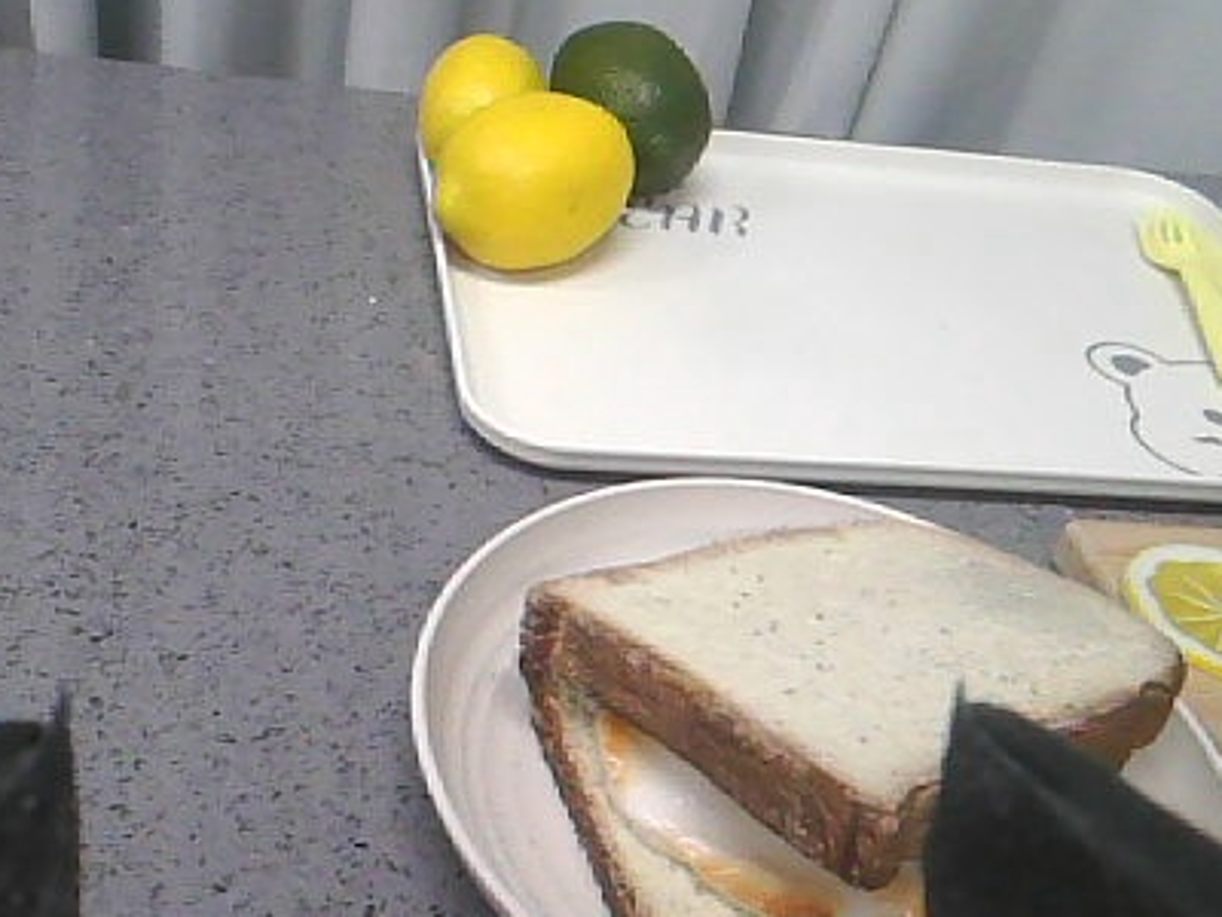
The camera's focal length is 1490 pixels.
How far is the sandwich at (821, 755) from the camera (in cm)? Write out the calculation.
Physical size ≈ 14.5 cm
Edge pixels: (568, 812), (1180, 676)
Size in the image = √((1180 − 568)² + (812 − 676)²) = 627 px
Distance from the camera = focal length × physical size ÷ size in the image = 1490 × 14.5 ÷ 627 = 34.5 cm
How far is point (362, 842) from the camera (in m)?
0.34
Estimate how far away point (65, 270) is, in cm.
52.9
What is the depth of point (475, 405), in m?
0.47
